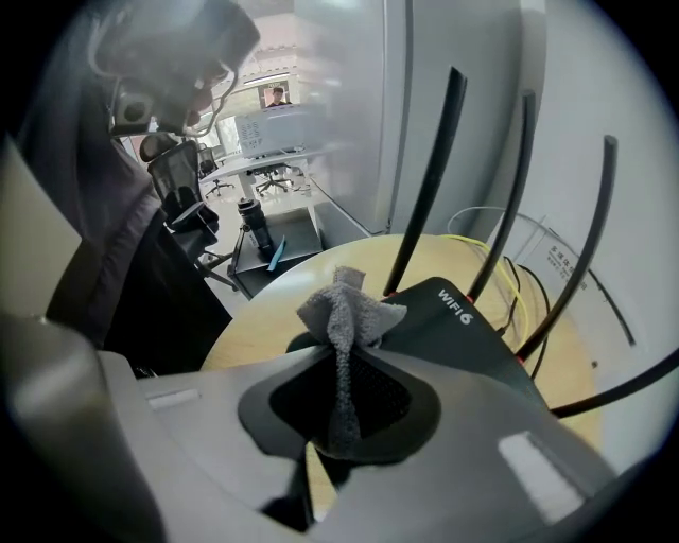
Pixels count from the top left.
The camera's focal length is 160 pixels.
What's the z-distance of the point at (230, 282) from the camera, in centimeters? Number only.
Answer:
106.4
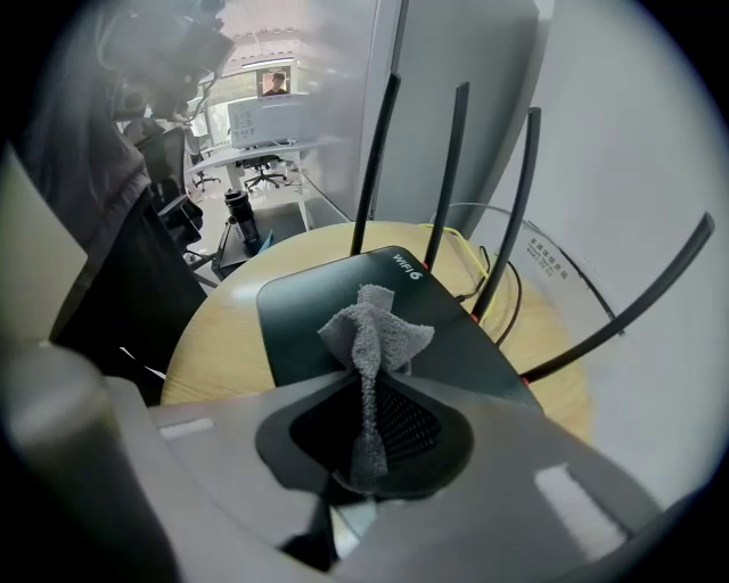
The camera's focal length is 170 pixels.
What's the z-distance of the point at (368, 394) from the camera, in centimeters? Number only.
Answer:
9.6
